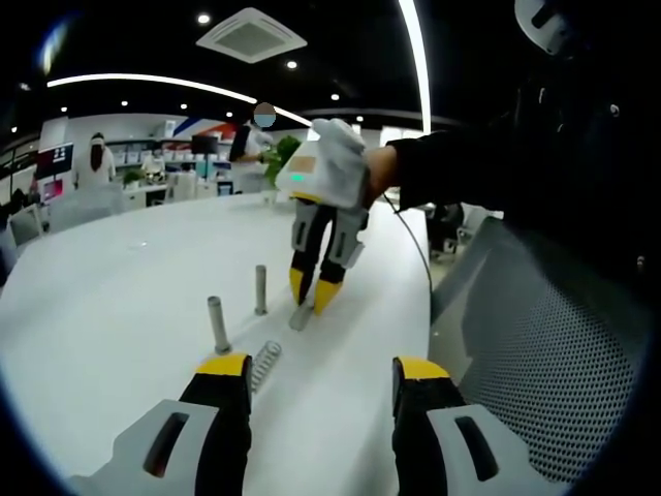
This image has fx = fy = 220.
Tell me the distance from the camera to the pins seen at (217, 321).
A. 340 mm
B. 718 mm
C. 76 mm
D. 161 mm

D

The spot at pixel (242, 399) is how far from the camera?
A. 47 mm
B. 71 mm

B

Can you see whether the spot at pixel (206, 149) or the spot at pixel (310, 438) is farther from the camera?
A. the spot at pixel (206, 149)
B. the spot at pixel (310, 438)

A

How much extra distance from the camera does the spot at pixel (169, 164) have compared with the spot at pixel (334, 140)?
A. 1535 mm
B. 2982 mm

B

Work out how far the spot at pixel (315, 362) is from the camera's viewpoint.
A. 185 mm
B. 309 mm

A

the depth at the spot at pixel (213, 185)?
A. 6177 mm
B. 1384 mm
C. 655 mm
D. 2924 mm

D

